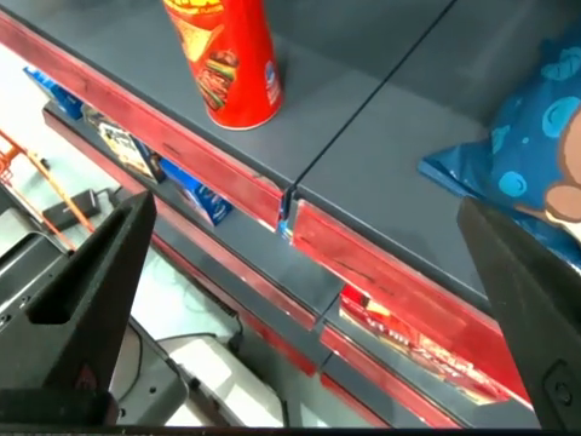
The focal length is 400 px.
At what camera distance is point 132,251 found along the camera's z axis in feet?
0.34

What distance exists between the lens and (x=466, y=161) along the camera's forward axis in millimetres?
262

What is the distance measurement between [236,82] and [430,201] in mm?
163

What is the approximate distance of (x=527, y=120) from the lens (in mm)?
220

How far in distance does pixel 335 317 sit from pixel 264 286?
148 mm

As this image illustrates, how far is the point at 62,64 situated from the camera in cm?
40.8

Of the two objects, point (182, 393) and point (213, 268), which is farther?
point (213, 268)

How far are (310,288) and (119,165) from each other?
0.50 metres

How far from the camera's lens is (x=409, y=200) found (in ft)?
0.92

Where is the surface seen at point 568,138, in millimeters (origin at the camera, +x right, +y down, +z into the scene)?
(139, -40, 201)

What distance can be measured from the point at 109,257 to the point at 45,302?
0.02 metres

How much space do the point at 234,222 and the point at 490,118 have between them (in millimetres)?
543

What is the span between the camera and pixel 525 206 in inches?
8.93

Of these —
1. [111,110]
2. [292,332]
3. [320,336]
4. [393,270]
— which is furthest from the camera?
[292,332]

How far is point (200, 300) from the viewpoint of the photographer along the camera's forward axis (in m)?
1.19

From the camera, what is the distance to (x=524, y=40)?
33.7 centimetres

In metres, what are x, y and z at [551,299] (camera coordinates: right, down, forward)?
(0.054, 0.017, 0.083)

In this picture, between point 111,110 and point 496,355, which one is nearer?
point 496,355

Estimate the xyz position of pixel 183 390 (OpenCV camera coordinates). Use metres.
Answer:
(-0.097, 0.158, 0.359)

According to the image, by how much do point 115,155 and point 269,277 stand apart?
0.45 m

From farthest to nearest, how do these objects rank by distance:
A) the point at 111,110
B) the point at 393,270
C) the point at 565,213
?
the point at 111,110 > the point at 393,270 > the point at 565,213

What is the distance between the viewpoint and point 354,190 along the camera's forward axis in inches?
11.49
